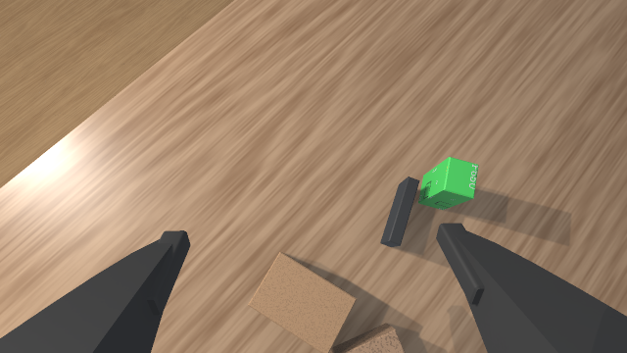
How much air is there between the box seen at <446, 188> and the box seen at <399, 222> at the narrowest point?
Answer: 10 millimeters
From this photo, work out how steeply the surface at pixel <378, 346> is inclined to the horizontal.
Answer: 0 degrees
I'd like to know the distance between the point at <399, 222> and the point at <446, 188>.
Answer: 42 millimeters
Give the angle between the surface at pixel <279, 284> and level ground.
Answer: 0 degrees
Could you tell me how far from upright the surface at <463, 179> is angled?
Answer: 90 degrees
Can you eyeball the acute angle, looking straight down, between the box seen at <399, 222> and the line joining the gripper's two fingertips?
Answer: 68 degrees
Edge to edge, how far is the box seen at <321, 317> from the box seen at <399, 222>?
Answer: 47 millimeters
